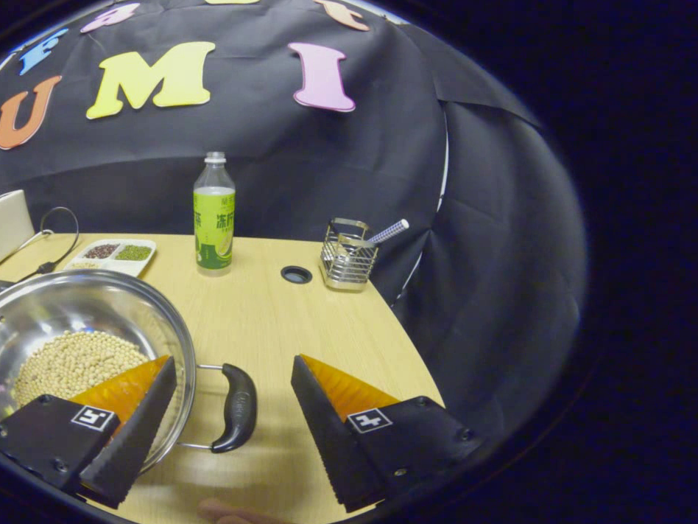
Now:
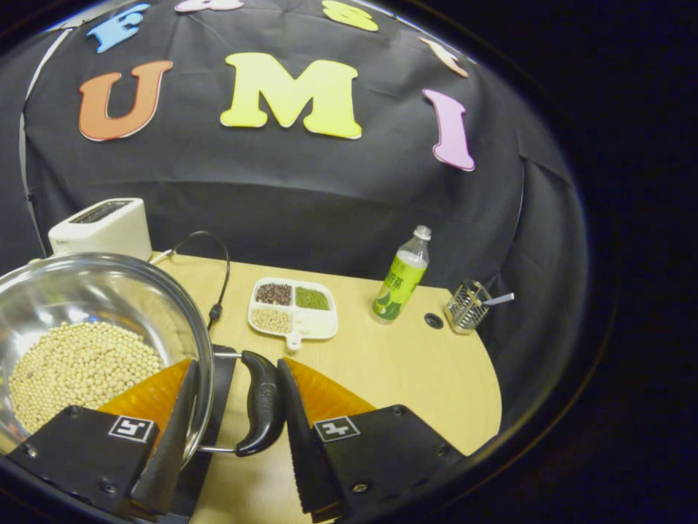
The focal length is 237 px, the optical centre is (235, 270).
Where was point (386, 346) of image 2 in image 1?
[195, 294]
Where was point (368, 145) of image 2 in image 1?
[218, 106]
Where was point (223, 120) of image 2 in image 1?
[88, 115]
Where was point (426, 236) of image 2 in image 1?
[219, 159]
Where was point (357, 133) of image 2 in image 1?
[205, 98]
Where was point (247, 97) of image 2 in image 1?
[108, 91]
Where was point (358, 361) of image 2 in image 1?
hidden
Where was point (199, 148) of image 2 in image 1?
[72, 141]
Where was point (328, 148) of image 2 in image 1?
[177, 117]
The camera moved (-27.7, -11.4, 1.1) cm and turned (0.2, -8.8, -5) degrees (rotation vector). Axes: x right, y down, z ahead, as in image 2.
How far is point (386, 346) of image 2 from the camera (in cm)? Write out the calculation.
Same point in image 1: (195, 294)
Lens distortion: too large to triangulate
Estimated depth ≈ 34.1 cm
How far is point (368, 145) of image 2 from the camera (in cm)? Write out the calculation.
Same point in image 1: (218, 106)
Lens distortion: too large to triangulate
Estimated depth ≈ 46.3 cm
